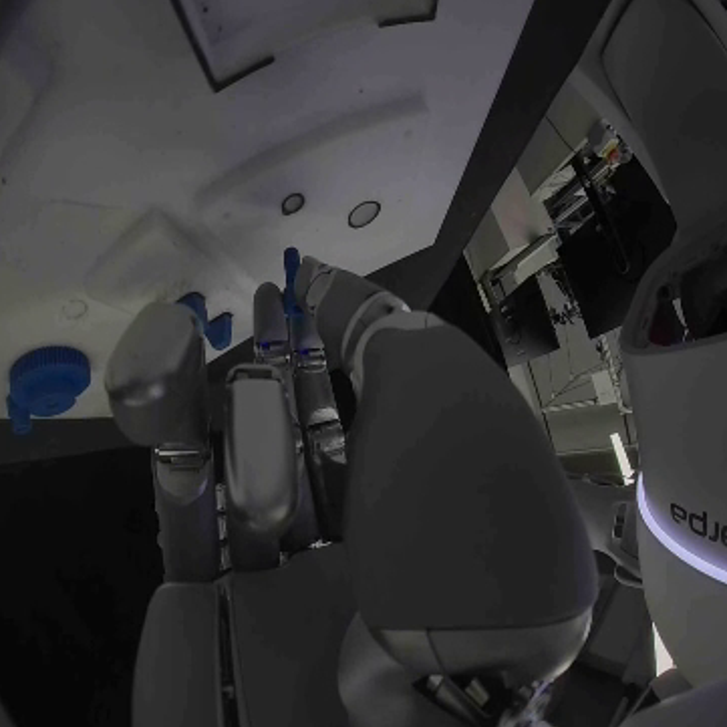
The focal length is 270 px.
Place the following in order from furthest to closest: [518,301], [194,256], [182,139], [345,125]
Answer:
[518,301] → [194,256] → [345,125] → [182,139]

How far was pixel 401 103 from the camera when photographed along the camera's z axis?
0.335ft

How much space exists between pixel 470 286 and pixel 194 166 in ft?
4.44

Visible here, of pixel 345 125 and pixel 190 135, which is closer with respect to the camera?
pixel 190 135

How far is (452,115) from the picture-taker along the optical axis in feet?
0.40

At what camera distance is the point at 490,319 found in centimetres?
135.5

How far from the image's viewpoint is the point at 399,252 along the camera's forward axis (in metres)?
0.25

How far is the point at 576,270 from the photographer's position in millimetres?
888

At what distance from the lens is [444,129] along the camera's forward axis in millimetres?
128

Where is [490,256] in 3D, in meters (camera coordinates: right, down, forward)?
(0.640, -0.439, 1.257)

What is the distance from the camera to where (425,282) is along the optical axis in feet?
1.26

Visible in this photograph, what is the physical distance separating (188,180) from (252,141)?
28 millimetres

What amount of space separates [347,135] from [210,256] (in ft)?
0.28

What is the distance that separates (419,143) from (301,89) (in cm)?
7.1

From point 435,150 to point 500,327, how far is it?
1.46m

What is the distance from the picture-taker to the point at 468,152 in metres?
0.15

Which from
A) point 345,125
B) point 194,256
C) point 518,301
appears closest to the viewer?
point 345,125

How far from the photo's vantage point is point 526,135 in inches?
6.29

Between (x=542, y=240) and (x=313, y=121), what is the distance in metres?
1.60

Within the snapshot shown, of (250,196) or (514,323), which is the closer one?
(250,196)

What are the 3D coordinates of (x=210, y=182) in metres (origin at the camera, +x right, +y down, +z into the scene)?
(-0.063, -0.061, 0.093)

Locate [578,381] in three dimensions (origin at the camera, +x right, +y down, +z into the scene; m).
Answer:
(2.754, 0.151, 2.829)

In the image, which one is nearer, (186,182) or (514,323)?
(186,182)
